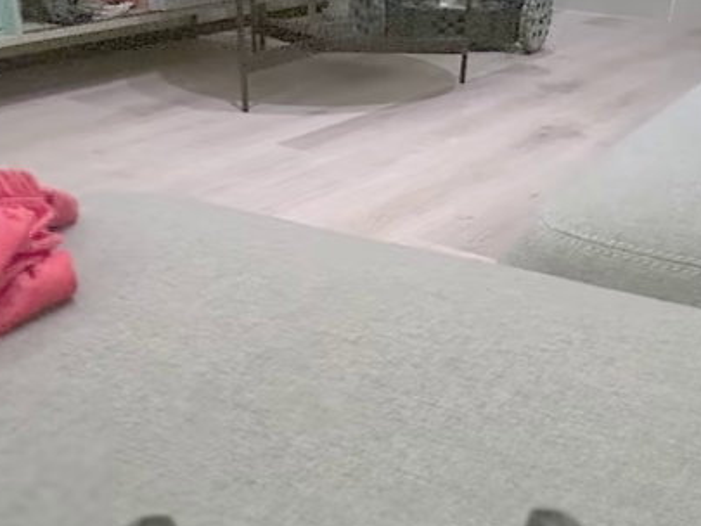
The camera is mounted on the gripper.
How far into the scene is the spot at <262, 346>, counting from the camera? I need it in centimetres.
It's about 34 cm away.
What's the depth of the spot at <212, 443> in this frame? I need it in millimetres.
It's about 274 mm away.
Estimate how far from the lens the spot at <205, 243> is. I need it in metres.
Around 0.47 m.
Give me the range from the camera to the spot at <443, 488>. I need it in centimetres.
Its depth is about 25 cm.
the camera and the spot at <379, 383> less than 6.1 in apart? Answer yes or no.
No
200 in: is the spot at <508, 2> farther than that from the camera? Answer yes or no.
No
